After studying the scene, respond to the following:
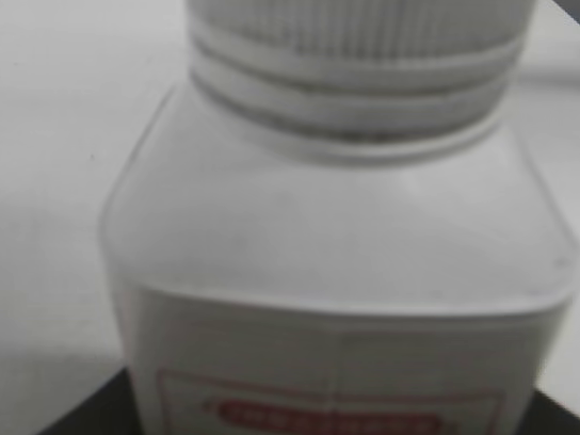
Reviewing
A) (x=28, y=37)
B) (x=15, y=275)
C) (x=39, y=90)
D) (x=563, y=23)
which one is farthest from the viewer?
(x=563, y=23)

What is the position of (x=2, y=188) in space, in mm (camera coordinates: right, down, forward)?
(-122, -13, 226)

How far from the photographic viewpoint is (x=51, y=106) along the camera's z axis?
0.282m

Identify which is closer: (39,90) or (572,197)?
(572,197)

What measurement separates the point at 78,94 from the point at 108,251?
13.4cm

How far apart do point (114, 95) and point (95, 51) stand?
0.214 feet

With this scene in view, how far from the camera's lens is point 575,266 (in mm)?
203

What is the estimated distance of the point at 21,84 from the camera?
299mm

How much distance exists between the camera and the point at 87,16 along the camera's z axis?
1.269ft

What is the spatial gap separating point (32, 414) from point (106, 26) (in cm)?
30.0

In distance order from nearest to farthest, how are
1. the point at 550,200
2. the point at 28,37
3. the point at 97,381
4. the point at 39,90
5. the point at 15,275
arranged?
the point at 97,381 → the point at 15,275 → the point at 550,200 → the point at 39,90 → the point at 28,37

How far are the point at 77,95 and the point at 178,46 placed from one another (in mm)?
88

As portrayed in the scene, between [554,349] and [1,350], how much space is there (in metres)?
0.174

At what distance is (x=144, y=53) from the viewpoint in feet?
1.117

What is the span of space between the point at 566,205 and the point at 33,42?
1.090ft

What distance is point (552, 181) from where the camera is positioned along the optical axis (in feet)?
0.806

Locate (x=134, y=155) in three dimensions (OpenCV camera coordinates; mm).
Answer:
(-74, -30, 250)

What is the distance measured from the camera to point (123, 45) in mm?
350

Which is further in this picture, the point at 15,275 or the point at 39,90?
the point at 39,90

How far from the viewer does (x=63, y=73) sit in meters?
0.314

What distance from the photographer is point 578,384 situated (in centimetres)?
16.4

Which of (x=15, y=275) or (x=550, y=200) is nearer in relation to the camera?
(x=15, y=275)

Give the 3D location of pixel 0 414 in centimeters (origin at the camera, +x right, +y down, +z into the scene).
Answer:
(-7.9, 5.4, 15.0)
